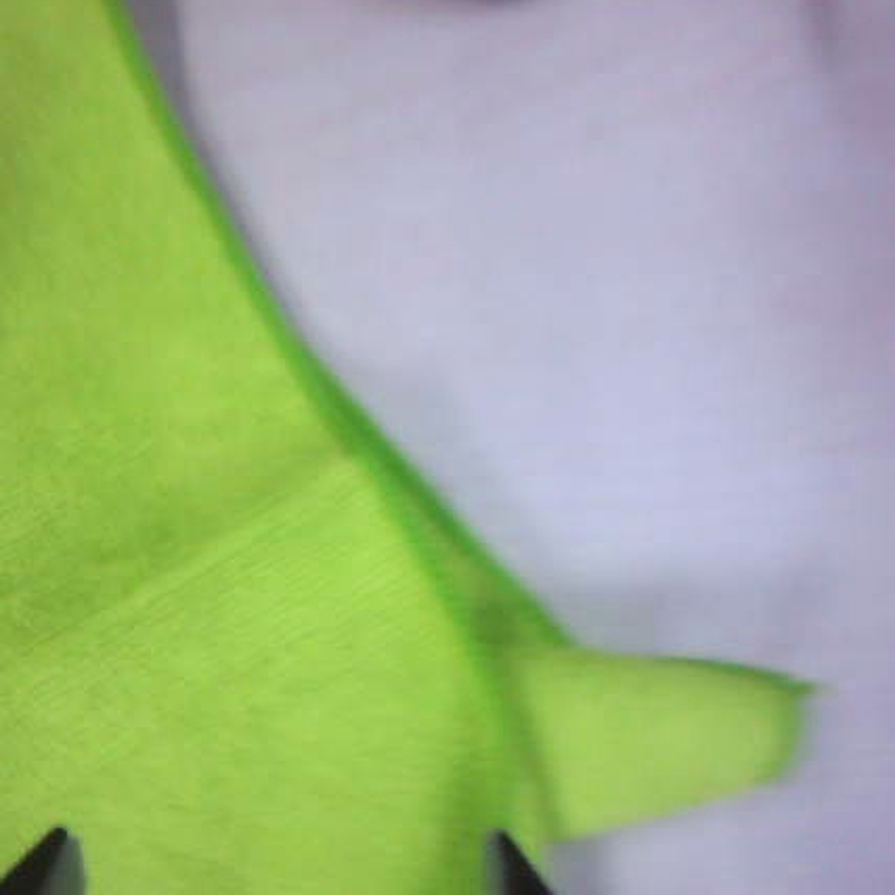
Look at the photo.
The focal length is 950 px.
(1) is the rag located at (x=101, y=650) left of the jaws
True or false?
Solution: True.
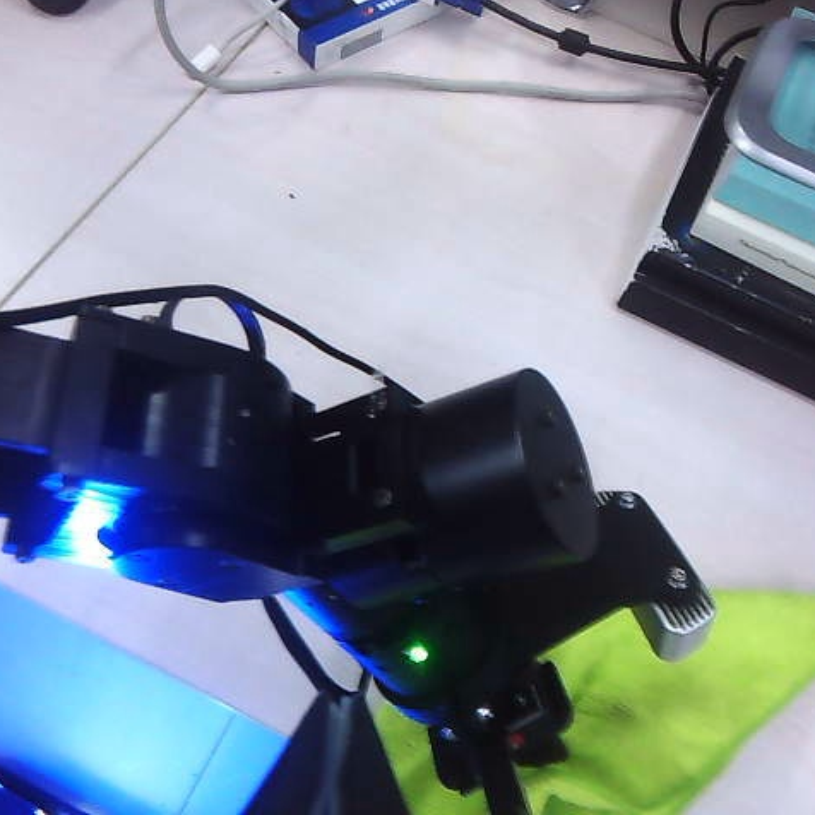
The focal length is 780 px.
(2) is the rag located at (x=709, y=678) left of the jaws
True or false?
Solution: False.
